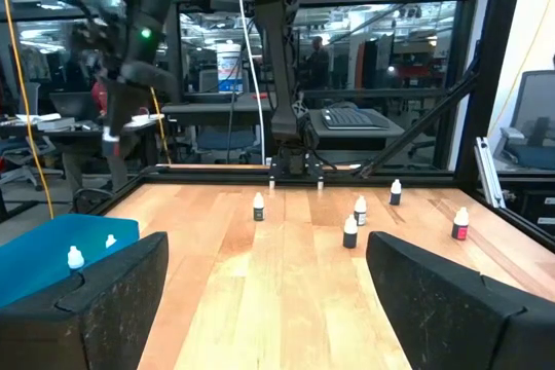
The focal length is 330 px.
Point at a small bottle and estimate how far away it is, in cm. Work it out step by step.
Location: (460, 222)
Edges: (458, 239), (463, 208)
Size in the image = √((463 - 458)² + (239 - 208)²) = 31 px
True size ≈ 4.9 cm
Depth = focal length × true size / size in the image = 330 × 4.9 / 31 = 52.2 cm
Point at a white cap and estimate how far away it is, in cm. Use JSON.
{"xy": [75, 256], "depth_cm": 40.9}
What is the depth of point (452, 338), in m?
0.070
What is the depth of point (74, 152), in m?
2.122
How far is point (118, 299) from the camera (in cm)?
7.3
